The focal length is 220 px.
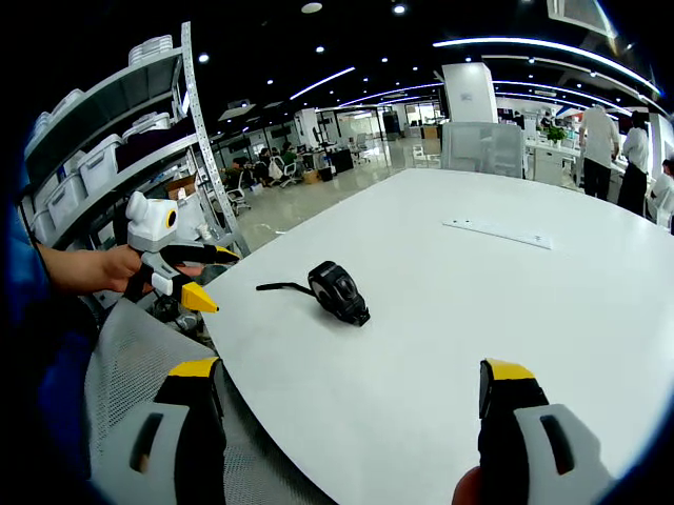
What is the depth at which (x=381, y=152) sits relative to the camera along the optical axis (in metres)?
5.370

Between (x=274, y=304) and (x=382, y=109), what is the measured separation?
6.807 metres

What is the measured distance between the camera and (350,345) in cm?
30.9

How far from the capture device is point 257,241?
9.367ft

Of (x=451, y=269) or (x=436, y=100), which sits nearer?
(x=451, y=269)

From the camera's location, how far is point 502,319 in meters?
0.267

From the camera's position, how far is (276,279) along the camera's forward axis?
1.650 ft

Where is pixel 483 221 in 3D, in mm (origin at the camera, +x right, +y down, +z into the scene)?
(371, -98, 510)

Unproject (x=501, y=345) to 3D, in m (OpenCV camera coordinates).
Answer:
(0.215, 0.120, 0.234)

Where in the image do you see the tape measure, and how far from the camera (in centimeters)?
(338, 293), 32.9 centimeters

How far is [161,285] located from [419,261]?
17.28 inches

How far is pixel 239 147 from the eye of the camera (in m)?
5.314

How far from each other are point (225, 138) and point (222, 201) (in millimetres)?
5912

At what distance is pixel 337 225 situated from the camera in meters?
0.674

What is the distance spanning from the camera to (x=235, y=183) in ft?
14.563

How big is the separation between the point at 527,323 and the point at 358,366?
262 millimetres

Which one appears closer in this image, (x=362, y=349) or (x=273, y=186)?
(x=362, y=349)

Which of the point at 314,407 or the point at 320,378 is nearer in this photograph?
the point at 314,407
